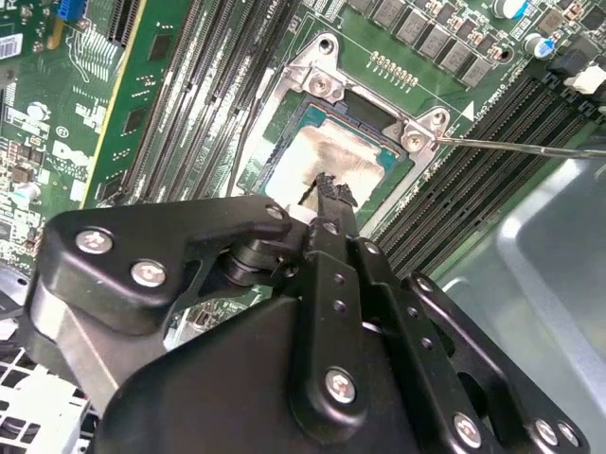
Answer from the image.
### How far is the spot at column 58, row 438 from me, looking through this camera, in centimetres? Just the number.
22

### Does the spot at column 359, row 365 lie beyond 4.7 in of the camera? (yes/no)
no

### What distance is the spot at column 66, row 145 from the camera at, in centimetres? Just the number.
17

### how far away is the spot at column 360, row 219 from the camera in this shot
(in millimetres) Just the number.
185

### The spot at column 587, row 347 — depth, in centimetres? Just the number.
13

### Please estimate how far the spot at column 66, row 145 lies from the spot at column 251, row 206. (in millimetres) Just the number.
112

